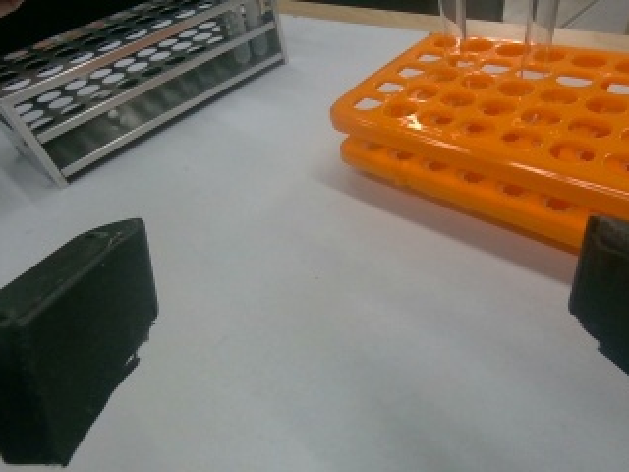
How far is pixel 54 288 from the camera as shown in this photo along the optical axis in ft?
0.211

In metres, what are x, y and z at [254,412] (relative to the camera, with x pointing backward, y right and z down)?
(-0.173, -0.024, 0.071)

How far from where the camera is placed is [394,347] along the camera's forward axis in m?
0.183

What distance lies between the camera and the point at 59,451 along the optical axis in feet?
0.209

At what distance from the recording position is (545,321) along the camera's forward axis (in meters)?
0.178

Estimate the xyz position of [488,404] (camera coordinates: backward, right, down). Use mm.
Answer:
(-158, 66, 63)

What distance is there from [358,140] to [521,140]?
95mm

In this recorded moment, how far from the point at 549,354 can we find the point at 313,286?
10.9cm

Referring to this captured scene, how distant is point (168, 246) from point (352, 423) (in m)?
0.155

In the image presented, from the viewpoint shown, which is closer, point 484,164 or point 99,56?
point 484,164

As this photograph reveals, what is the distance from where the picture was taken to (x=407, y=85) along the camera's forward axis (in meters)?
0.249

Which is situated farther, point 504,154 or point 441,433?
point 504,154

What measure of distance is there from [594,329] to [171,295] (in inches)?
7.80

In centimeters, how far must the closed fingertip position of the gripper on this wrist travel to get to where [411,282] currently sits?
10.2

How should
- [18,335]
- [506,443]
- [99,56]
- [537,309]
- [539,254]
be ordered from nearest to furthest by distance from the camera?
[18,335], [506,443], [537,309], [539,254], [99,56]

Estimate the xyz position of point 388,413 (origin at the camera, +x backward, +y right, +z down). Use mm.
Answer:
(-163, 28, 68)

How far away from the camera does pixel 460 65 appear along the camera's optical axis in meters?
0.266

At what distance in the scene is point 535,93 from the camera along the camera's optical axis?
0.717 feet

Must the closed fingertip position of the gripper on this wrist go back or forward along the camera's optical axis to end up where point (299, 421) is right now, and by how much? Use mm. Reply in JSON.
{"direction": "forward", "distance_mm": 55}

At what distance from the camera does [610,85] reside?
0.219 meters

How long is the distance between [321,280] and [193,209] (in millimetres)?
111

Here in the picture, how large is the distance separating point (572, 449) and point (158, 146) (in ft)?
1.100

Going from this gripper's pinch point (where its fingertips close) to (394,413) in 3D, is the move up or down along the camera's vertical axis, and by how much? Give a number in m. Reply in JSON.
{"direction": "down", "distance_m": 0.062}

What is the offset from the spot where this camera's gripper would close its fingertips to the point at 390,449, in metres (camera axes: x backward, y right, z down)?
(-0.041, 0.014, 0.071)

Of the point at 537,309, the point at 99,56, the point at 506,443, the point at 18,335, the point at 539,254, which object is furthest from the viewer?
the point at 99,56

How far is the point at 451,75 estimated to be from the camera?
0.254m

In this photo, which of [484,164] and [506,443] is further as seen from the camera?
[484,164]
